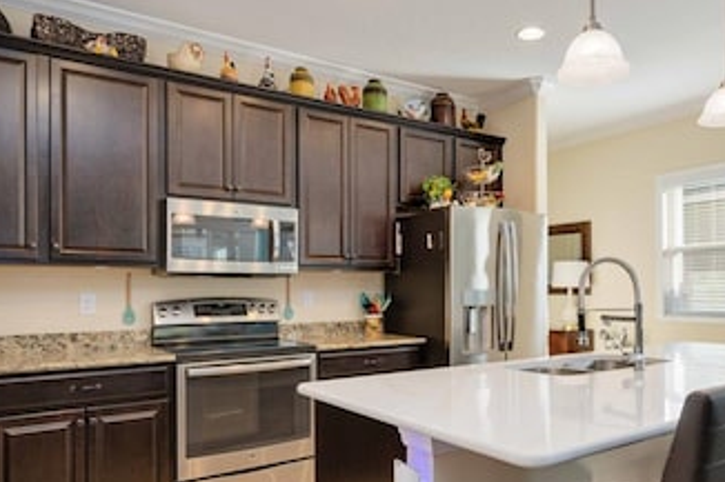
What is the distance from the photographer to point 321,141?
396 cm

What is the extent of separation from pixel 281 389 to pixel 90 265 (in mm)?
1165

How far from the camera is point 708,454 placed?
101 centimetres

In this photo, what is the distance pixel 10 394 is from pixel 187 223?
1170mm

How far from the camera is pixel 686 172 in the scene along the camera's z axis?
15.8ft

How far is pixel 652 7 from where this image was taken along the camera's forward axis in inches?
126

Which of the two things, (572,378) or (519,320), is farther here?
(519,320)

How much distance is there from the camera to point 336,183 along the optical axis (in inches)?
158

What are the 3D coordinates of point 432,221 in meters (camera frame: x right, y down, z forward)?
(0.47, -0.12, 3.90)

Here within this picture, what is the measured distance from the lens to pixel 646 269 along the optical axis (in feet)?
16.7

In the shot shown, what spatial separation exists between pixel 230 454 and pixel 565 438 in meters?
2.49

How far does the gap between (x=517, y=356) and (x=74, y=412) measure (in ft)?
8.54

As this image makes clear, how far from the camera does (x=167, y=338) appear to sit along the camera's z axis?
143 inches

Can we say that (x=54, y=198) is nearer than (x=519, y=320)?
Yes

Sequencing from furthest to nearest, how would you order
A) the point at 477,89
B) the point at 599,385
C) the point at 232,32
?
the point at 477,89
the point at 232,32
the point at 599,385

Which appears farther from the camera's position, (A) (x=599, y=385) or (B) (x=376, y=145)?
(B) (x=376, y=145)

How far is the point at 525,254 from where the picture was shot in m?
4.07

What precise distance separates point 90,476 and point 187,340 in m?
0.92

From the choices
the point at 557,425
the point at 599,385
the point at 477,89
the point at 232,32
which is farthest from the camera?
the point at 477,89

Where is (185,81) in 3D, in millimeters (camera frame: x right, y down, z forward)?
(-938, -863, 3578)

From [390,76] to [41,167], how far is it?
7.73ft

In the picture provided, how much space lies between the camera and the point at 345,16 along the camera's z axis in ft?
11.7

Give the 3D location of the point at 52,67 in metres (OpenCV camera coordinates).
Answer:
(-1.47, -0.82, 3.26)
